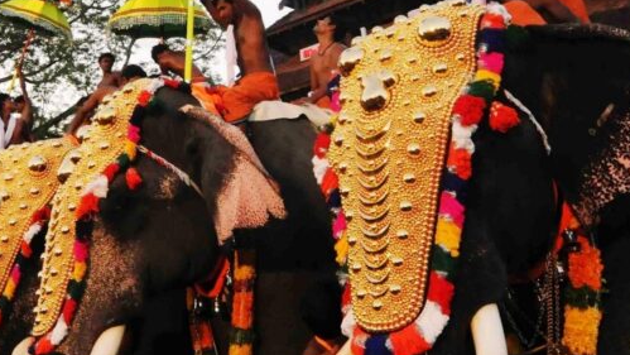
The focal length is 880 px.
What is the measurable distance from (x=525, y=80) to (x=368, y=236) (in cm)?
91

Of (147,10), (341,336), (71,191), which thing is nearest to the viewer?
(341,336)

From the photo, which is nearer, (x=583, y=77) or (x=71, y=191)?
(x=583, y=77)

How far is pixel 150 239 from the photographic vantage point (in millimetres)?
4123

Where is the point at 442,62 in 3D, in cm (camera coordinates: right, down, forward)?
(44, -40, 315)

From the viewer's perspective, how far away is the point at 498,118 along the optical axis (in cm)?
299

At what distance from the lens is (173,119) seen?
4.66 m

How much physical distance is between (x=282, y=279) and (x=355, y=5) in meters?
19.0

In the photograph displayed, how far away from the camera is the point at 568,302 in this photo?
11.0ft

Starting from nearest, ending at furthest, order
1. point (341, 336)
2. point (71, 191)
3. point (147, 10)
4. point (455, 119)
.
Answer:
point (455, 119), point (341, 336), point (71, 191), point (147, 10)

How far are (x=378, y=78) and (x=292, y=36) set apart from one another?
22236 millimetres

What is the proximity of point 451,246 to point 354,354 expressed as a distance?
0.44m

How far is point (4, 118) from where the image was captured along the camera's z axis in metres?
8.72

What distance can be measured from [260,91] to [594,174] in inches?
104

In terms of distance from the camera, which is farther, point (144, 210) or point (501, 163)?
point (144, 210)

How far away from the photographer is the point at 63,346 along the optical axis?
12.4ft

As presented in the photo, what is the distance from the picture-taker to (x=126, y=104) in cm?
463

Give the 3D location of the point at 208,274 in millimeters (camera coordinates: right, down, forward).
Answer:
(-529, 484, 4362)

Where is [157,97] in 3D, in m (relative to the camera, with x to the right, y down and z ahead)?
(-0.87, -0.44, 4.75)

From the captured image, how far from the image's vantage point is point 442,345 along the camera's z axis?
2.65 metres

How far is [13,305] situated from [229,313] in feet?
4.22

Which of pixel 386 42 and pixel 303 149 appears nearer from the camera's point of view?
pixel 386 42

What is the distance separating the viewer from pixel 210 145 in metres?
4.37
